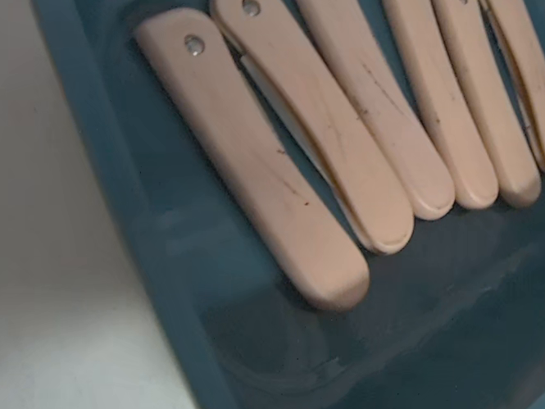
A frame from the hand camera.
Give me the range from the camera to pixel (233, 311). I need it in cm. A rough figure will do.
approximately 18cm

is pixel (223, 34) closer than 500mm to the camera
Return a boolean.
true

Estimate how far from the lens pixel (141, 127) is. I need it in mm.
approximately 179mm

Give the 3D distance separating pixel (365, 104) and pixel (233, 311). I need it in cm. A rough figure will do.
approximately 8cm

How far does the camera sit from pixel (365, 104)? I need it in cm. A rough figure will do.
approximately 20cm

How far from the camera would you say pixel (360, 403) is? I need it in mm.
approximately 185mm

